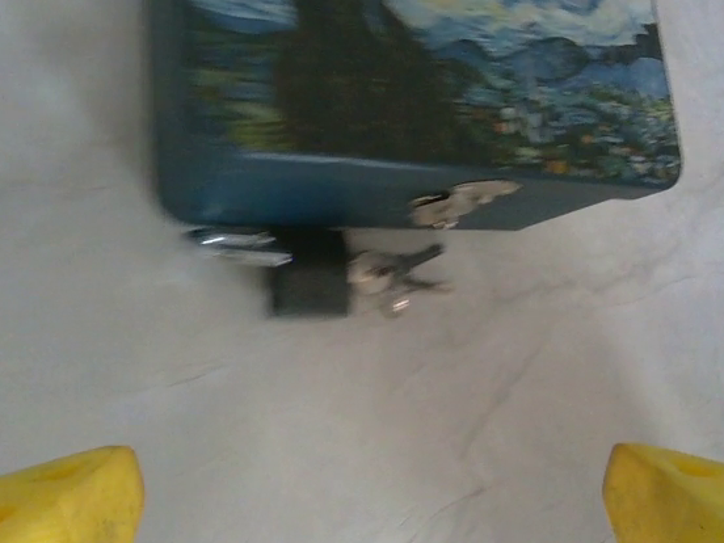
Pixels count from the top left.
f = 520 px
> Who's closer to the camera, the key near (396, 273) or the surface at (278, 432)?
The surface at (278, 432) is nearer the lens.
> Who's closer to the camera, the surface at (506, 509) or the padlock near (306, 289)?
The padlock near (306, 289) is nearer the lens.
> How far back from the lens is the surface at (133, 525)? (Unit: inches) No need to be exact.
I'd estimate 4 in.
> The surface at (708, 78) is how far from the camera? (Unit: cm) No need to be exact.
About 35 cm from the camera.
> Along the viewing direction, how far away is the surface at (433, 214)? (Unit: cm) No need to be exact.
17 cm or so.
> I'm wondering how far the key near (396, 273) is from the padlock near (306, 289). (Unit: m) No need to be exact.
Around 0.05 m, point to point.
